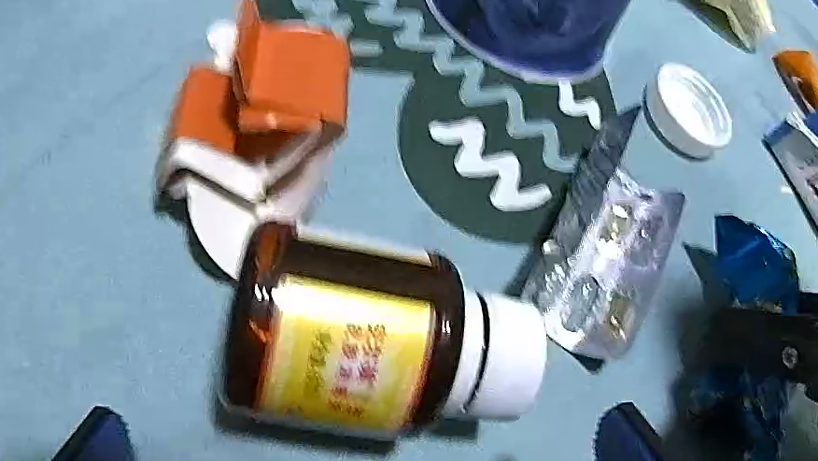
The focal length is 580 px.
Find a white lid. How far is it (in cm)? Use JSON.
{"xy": [500, 385], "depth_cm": 12.6}
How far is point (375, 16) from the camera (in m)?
0.204
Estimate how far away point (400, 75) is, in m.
0.194
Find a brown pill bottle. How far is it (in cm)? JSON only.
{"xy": [350, 335], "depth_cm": 11.2}
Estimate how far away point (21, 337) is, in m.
0.138
